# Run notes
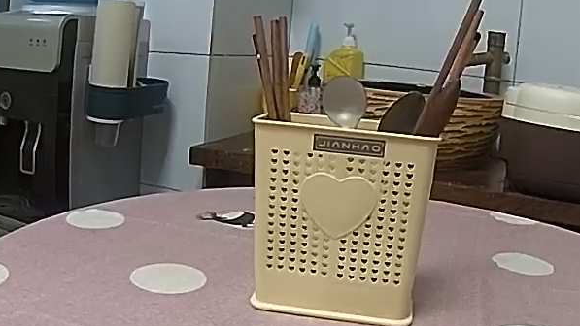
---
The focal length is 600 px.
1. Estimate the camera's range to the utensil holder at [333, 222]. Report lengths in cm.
46.1 cm
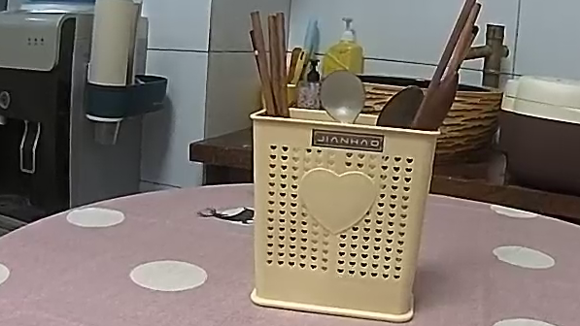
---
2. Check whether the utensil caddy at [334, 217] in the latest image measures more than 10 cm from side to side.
yes
